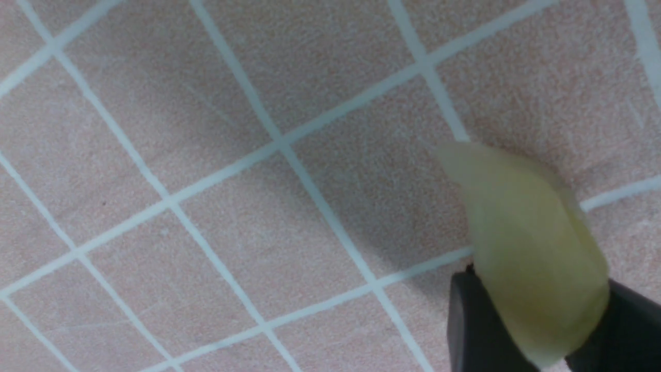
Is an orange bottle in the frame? No
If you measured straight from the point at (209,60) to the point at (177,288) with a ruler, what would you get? 7.5 cm
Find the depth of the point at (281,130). 12.0 cm
